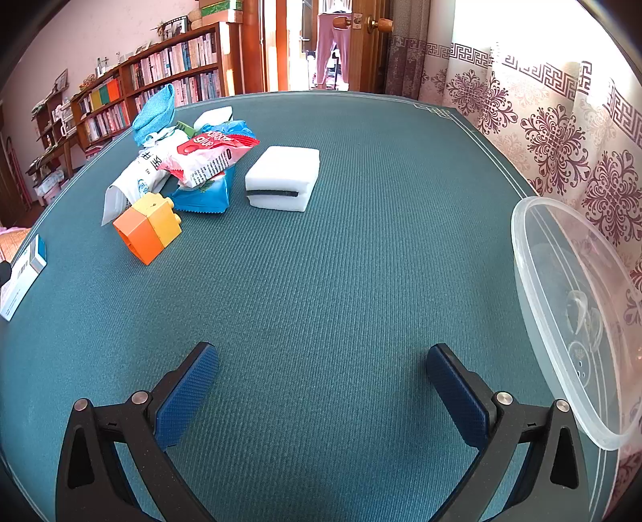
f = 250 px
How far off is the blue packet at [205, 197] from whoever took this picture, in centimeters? 16.6 centimeters
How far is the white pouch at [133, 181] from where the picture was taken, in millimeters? 152 millimeters
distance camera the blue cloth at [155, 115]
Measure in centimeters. 16.6 centimeters
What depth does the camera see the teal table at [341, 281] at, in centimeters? 13.8 centimeters
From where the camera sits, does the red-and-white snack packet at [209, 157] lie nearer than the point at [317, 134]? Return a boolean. true
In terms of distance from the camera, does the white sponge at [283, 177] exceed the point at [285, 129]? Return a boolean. false
